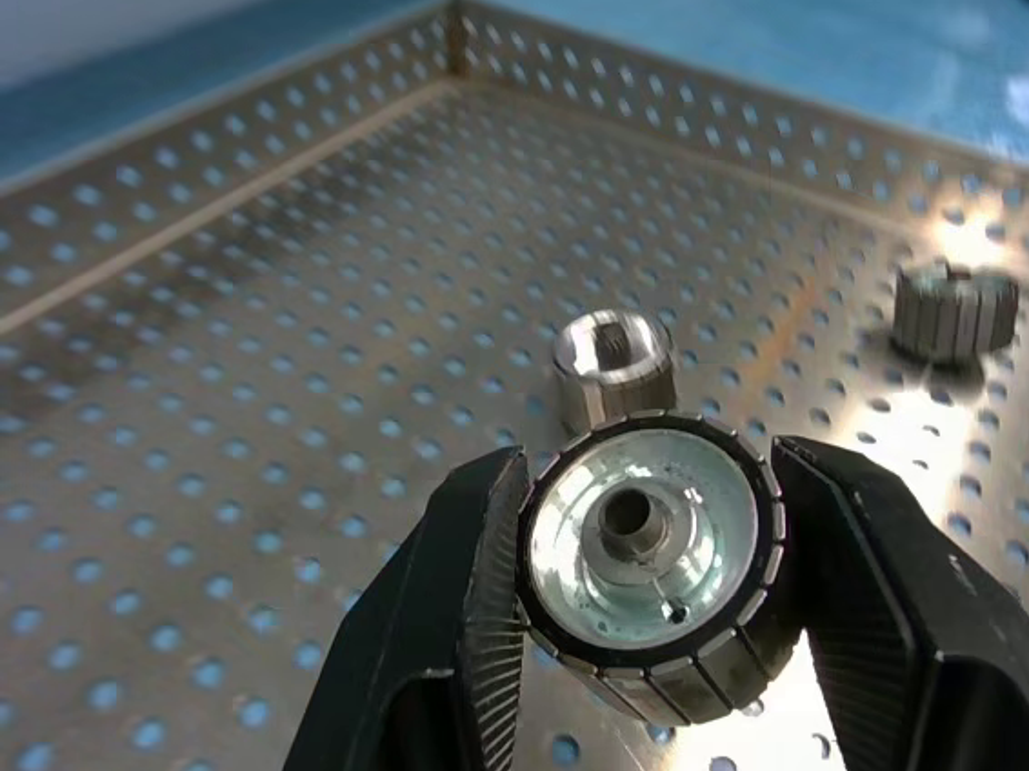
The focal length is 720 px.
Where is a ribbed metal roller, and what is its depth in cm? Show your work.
Location: (651, 535)
Edges: (637, 415), (670, 725)
Size in pixels = √((670 − 637)² + (725 − 415)²) = 312 px
Physical size ≈ 4.1 cm
Depth = focal length × physical size ÷ size in pixels = 720 × 4.1 ÷ 312 = 9.5 cm
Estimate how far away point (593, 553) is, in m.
0.092
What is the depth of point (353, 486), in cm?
20.7
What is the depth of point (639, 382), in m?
0.205
